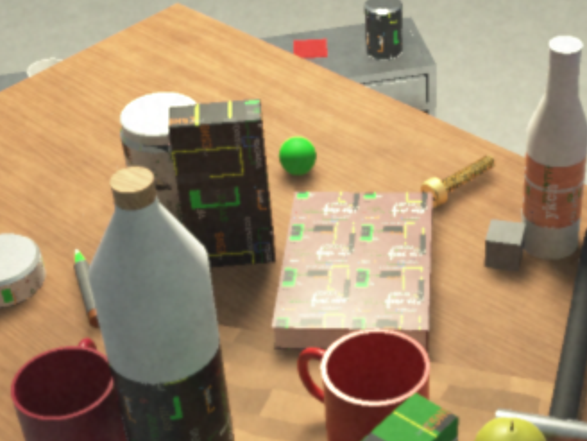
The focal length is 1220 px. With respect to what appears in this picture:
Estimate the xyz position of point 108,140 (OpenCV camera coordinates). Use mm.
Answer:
(-220, -94, 1474)

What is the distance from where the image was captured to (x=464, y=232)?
1289 millimetres

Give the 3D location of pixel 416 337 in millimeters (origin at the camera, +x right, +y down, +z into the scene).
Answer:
(115, 110, 1138)

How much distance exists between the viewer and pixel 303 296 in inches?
46.34

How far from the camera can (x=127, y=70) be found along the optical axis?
5.256ft

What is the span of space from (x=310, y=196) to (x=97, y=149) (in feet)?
0.981

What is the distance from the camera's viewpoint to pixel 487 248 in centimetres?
122.5

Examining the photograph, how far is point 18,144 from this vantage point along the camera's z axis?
1.481 meters

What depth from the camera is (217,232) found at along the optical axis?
4.075 ft

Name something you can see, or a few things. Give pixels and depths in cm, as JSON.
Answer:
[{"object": "mug", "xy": [364, 379], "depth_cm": 107.6}, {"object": "bottle", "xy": [555, 158], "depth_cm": 116.9}]

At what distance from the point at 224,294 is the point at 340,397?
0.281m

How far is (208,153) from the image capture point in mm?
1184

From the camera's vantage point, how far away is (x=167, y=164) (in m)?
1.269
